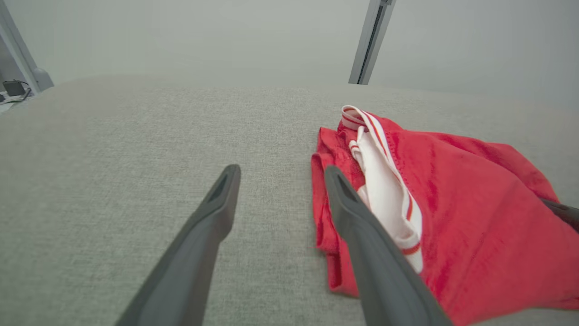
From the viewpoint of this photo, point (66, 183) is 17.3 centimeters away.
The real-world distance between point (472, 221) and point (302, 196) is approximately 13.2 centimeters.
Relative to the camera, point (342, 73) sits at a depth of 67.8 centimeters.
distance from point (99, 225) to point (366, 10) is roughly 69.7 centimeters
